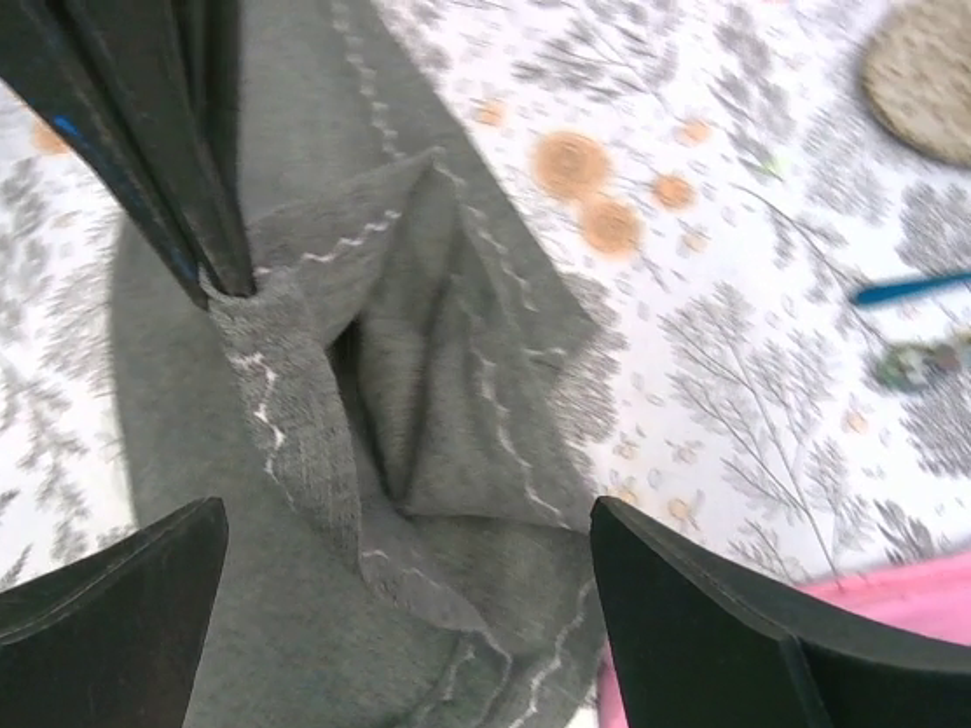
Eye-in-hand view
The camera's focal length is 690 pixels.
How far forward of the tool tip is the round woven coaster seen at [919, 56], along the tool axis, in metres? That'd be 0.296m.
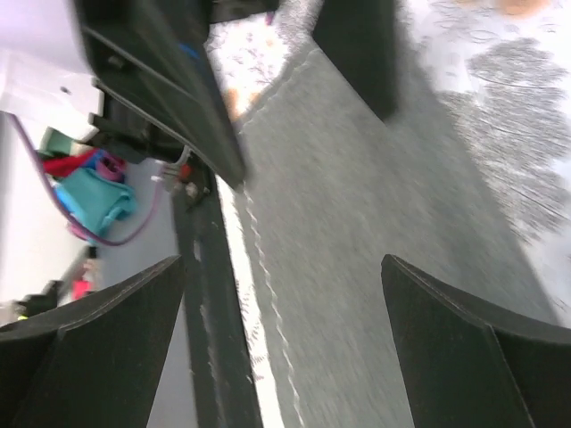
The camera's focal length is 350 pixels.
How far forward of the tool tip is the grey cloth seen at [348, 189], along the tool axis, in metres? That'd be 0.133m.
